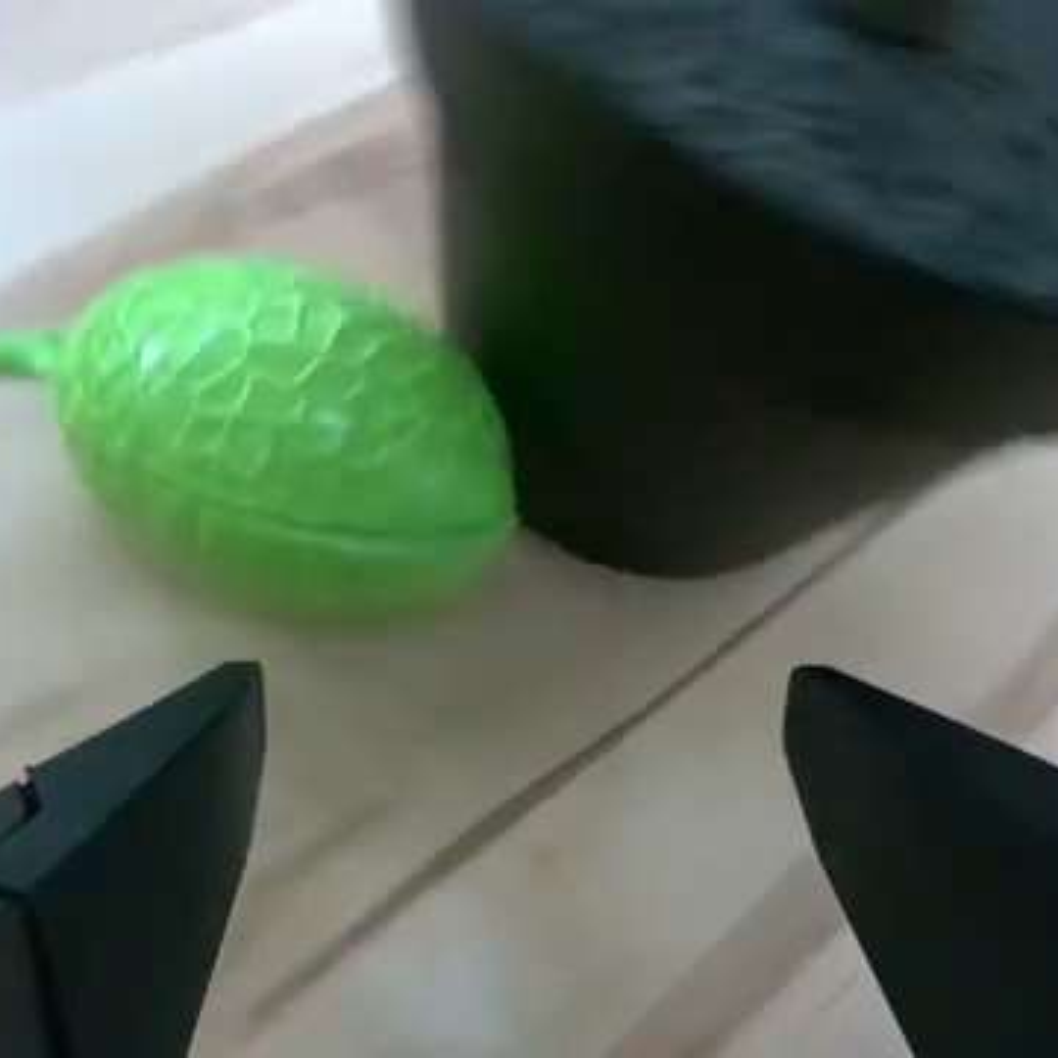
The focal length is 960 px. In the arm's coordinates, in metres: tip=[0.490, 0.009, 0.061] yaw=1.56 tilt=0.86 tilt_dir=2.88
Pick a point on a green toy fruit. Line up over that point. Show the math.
Green toy fruit: pixel (280, 442)
Spot straight below the gripper: (416, 803)
Offset right in the image ≈ -0.029 m
Offset up in the image ≈ 0.044 m
Image right, in the arm's axes = (cos(yaw), sin(yaw)) = (cos(1.56), sin(1.56)) = (0.011, 1.000)
Image up, in the arm's axes = (-sin(yaw), cos(yaw)) = (-1.000, 0.011)
Move = offset right × image right + offset up × image up = -0.029 × (0.011, 1.000) + 0.044 × (-1.000, 0.011) = (-0.044, -0.029) m
Target = tip + move = (0.490, 0.009) + (-0.044, -0.029) = (0.446, -0.020) m
Length of the move = √((-0.044)² + (-0.029)²) = 0.053 m
Lined up before moving (within 0.02 m)? 0.053 ≥ 0.02, so no
